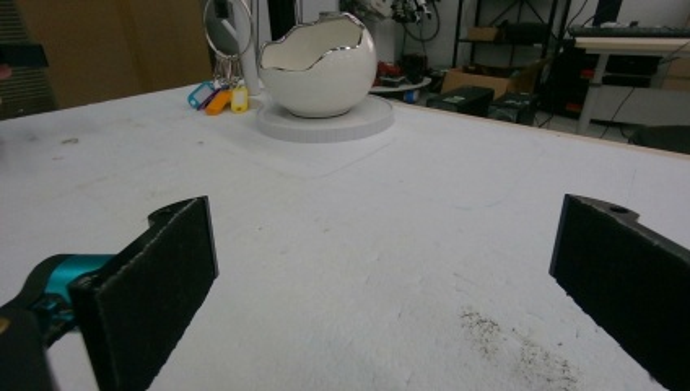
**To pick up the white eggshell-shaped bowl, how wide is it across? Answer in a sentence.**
The white eggshell-shaped bowl is roughly 12.2 cm across.

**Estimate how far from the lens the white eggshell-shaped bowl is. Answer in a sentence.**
The range from the camera to the white eggshell-shaped bowl is 34.7 cm.

